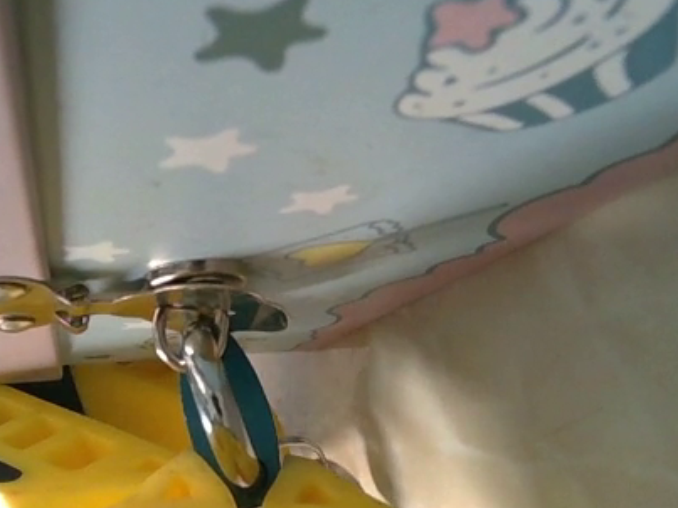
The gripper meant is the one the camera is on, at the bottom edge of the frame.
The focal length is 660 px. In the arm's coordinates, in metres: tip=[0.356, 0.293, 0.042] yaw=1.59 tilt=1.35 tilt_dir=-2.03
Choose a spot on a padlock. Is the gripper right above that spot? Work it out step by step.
Padlock: pixel (222, 418)
Going straight down, the gripper lands at: (467, 476)
Error right in the picture ≈ 0.003 m
Error up in the picture ≈ 0.012 m
Picture right, in the arm's axes = (cos(yaw), sin(yaw)) = (cos(1.59), sin(1.59)) = (-0.019, 1.000)
Picture up, in the arm's axes = (-sin(yaw), cos(yaw)) = (-1.000, -0.019)
Move = error right × picture right + error up × picture up = 0.003 × (-0.019, 1.000) + 0.012 × (-1.000, -0.019) = (-0.012, 0.003) m
Target = tip + move = (0.356, 0.293) + (-0.012, 0.003) = (0.344, 0.296) m
Distance to move = √((-0.012)² + 0.003²) = 0.012 m
Lined up (within 0.02 m)? 0.012 < 0.02, so yes
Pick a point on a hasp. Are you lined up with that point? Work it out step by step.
Hasp: pixel (108, 300)
Going straight down, the gripper lands at: (467, 476)
Error right in the picture ≈ -0.008 m
Error up in the picture ≈ 0.027 m
Picture right, in the arm's axes = (cos(yaw), sin(yaw)) = (cos(1.59), sin(1.59)) = (-0.019, 1.000)
Picture up, in the arm's axes = (-sin(yaw), cos(yaw)) = (-1.000, -0.019)
Move = error right × picture right + error up × picture up = -0.008 × (-0.019, 1.000) + 0.027 × (-1.000, -0.019) = (-0.027, -0.009) m
Target = tip + move = (0.356, 0.293) + (-0.027, -0.009) = (0.329, 0.284) m
Distance to move = √((-0.027)² + (-0.009)²) = 0.028 m
Lined up (within 0.02 m)? 0.028 ≥ 0.02, so no
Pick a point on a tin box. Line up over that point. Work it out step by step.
Tin box: pixel (386, 56)
Going straight down, the gripper lands at: (467, 476)
Error right in the picture ≈ 0.047 m, ignoring height (the point only appears left of the landing spot because of the viewpoint)
Error up in the picture ≈ 0.048 m
Picture right, in the arm's axes = (cos(yaw), sin(yaw)) = (cos(1.59), sin(1.59)) = (-0.019, 1.000)
Picture up, in the arm's axes = (-sin(yaw), cos(yaw)) = (-1.000, -0.019)
Move = error right × picture right + error up × picture up = 0.047 × (-0.019, 1.000) + 0.048 × (-1.000, -0.019) = (-0.049, 0.046) m
Target = tip + move = (0.356, 0.293) + (-0.049, 0.046) = (0.307, 0.339) m
Distance to move = √((-0.049)² + 0.046²) = 0.067 m
Lined up already (within 0.02 m)? 0.067 ≥ 0.02, so no
